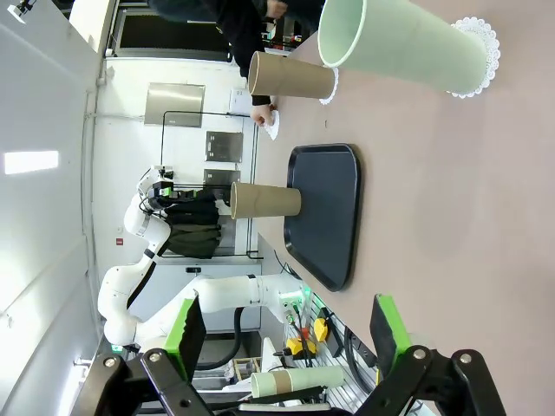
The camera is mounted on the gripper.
Straight-line distance, the green cup @ [399, 44] to point [159, 48]: 467 cm.
Compared with the green cup @ [399, 44], point [403, 204] is farther from the lens by 18 cm.
Between point [311, 88] and point [185, 27], the object deeper in the scene is point [185, 27].
The camera sees point [380, 55] at a depth of 21 cm.
